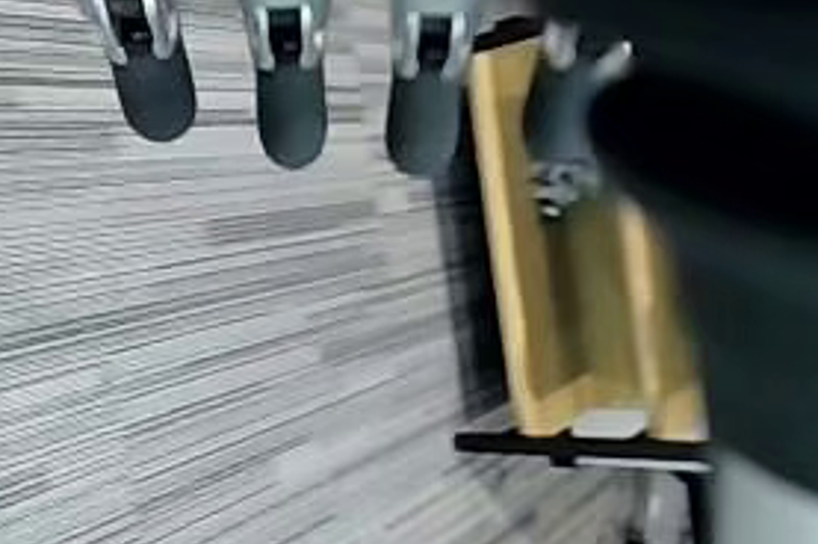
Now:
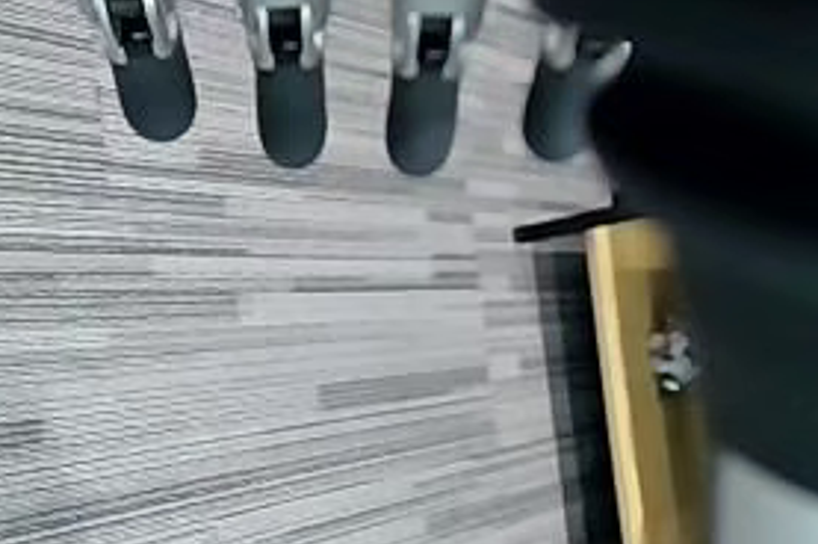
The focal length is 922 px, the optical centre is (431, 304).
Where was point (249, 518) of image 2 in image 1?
[144, 352]
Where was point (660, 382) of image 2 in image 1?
[540, 208]
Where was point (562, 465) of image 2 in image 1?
[451, 294]
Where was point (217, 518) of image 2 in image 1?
[111, 353]
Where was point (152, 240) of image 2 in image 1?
[14, 70]
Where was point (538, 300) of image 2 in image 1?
hidden
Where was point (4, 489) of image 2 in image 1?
out of view
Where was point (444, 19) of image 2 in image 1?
on the gripper
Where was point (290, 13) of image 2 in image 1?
on the gripper
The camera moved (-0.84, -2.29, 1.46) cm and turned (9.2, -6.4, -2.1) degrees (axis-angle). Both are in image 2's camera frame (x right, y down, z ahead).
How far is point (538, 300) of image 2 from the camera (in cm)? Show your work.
Same point in image 1: hidden, so can't triangulate
Depth by eye: about 124.3 cm
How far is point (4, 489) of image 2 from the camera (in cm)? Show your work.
Same point in image 1: out of view, so can't triangulate
Depth by eye: about 67.6 cm
